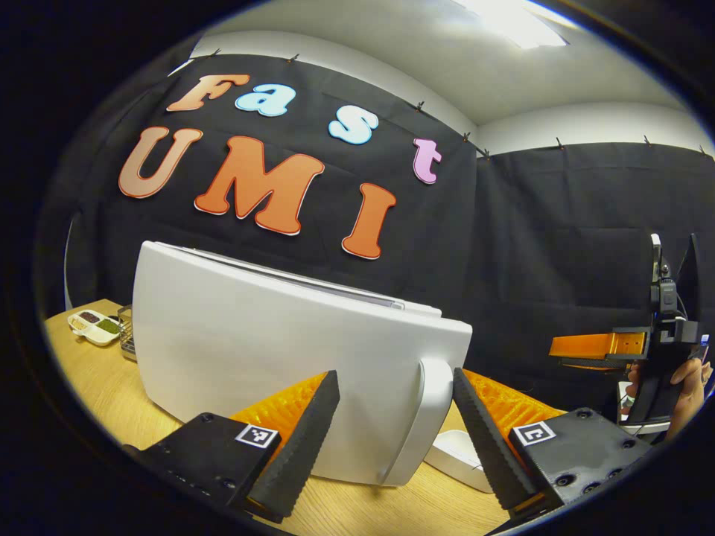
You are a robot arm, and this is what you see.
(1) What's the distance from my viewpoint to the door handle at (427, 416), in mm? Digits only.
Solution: 114
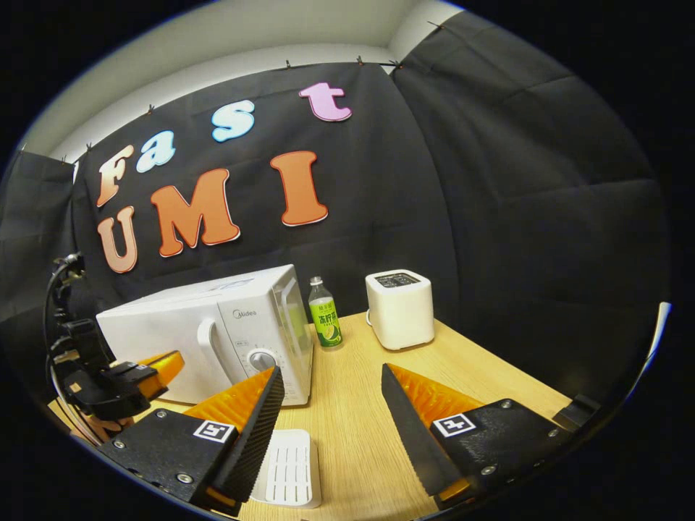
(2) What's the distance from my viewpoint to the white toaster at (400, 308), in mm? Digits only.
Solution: 451
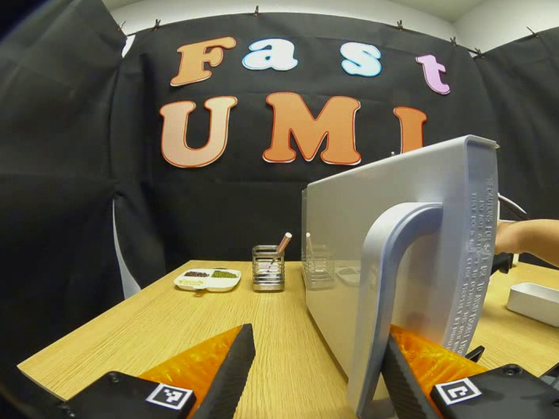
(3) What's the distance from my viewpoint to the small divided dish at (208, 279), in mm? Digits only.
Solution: 605
